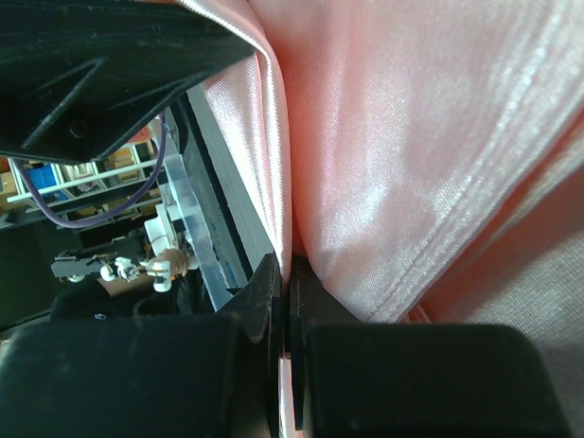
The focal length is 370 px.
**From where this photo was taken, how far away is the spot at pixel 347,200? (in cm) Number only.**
10.3

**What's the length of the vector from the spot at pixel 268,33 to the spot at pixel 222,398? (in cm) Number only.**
10.8

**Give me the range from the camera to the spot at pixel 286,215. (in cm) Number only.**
12.4

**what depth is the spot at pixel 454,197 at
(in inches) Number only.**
2.7

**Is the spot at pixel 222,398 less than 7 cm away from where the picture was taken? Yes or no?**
yes

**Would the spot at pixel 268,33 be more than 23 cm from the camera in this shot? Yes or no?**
no

